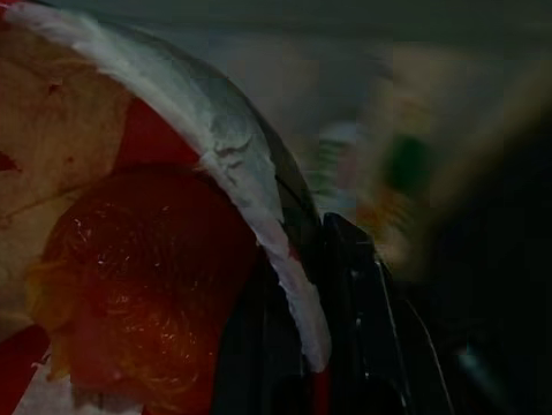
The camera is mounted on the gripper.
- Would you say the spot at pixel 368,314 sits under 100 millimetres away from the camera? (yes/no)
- yes
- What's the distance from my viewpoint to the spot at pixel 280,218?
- It's 6.7 centimetres away.
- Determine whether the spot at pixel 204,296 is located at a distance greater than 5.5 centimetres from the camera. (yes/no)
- yes
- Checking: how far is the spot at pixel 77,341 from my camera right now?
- Its depth is about 11.4 centimetres.
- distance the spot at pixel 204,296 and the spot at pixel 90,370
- Roughly 3.5 centimetres.
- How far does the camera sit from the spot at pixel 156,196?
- Depth: 10.9 centimetres.
